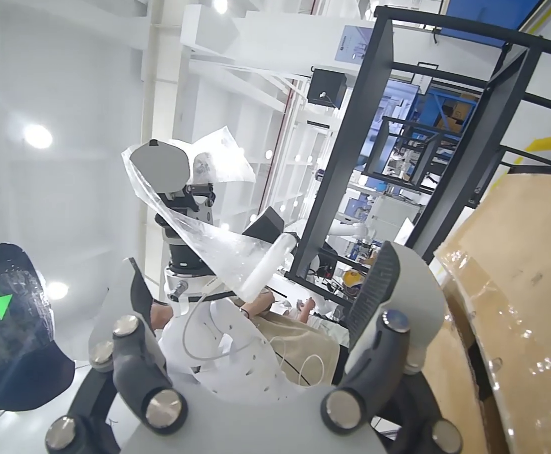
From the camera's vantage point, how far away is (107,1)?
2.612 metres

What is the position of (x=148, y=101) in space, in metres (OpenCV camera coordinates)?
(-1.696, -1.644, 3.101)

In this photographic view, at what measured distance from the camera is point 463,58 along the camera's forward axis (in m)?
2.793

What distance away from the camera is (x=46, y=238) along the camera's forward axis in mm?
2866

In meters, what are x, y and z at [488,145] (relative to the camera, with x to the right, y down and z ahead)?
(0.473, -0.181, 0.531)

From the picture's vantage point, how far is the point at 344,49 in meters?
3.007

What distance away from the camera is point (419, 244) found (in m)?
0.767

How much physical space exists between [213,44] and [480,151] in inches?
144.28

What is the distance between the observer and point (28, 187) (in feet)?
8.320

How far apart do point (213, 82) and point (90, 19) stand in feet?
5.321

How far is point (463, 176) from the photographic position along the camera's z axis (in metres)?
0.607

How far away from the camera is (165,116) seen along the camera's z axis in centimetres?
315.4

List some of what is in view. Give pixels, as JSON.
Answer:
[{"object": "tape strip", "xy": [204, 240]}]

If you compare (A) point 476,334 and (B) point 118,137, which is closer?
(A) point 476,334

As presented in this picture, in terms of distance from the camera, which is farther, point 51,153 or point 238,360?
point 51,153

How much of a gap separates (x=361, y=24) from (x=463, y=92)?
1470 millimetres

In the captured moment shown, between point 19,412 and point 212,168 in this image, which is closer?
point 212,168

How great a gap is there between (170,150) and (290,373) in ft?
2.252
